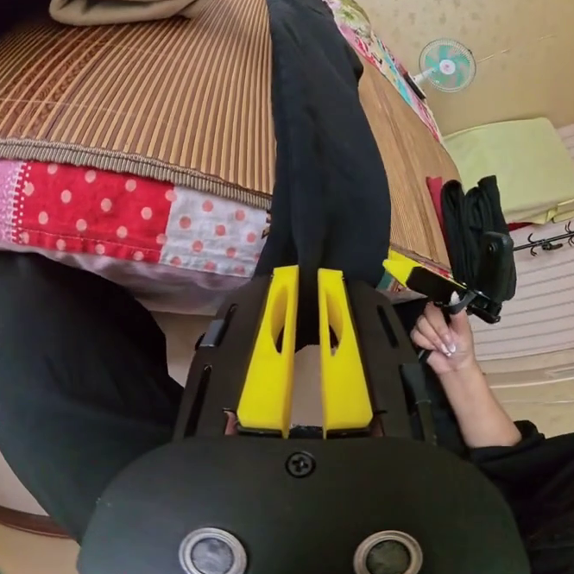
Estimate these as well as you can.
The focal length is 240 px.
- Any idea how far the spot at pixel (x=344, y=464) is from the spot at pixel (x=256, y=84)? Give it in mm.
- ~400 millimeters
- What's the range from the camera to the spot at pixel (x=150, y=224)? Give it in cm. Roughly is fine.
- ~19 centimeters
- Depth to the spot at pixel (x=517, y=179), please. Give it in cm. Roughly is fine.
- ~146 centimeters
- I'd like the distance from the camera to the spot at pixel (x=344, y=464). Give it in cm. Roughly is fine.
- ~5 centimeters
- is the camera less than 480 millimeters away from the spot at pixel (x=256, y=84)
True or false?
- True
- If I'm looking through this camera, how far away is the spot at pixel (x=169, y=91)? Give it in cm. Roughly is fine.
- ~19 centimeters
